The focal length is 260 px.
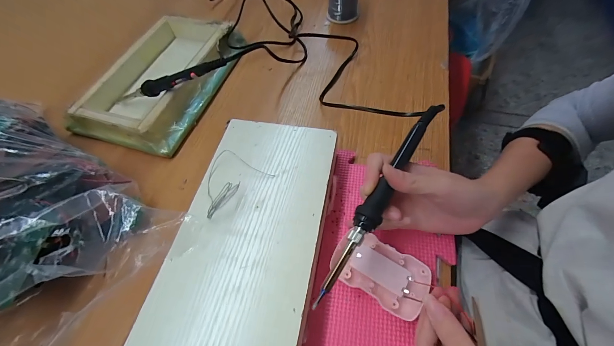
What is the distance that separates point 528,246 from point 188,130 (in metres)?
0.44

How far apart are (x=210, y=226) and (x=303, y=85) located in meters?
0.27

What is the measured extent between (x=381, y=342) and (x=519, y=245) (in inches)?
7.28

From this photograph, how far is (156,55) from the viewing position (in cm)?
46.4

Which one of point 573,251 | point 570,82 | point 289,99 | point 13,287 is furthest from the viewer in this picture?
point 570,82

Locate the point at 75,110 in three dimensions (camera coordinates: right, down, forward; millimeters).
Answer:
(-318, -85, 353)

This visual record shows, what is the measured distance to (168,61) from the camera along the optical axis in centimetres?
46.4

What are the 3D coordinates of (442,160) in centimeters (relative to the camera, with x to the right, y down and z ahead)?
(17.4, -1.6, 33.1)

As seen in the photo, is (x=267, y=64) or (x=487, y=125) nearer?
(x=267, y=64)

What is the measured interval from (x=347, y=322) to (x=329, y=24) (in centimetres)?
49.5

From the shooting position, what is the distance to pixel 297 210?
0.823ft

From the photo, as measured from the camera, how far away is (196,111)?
38.1 cm

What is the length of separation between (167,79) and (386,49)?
339mm

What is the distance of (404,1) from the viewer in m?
1.13

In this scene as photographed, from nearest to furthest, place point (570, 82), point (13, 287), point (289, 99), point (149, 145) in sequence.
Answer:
point (13, 287)
point (149, 145)
point (289, 99)
point (570, 82)

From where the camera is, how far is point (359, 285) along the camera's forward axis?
241 millimetres

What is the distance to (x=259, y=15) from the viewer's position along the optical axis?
1.539ft

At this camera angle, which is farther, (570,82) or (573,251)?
(570,82)

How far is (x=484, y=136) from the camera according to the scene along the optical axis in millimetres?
1266

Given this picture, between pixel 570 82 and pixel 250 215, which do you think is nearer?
pixel 250 215

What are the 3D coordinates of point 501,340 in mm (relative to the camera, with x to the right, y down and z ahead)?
(179, 154, 237)

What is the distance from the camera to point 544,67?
5.115 feet

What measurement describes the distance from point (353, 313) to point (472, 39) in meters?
1.50
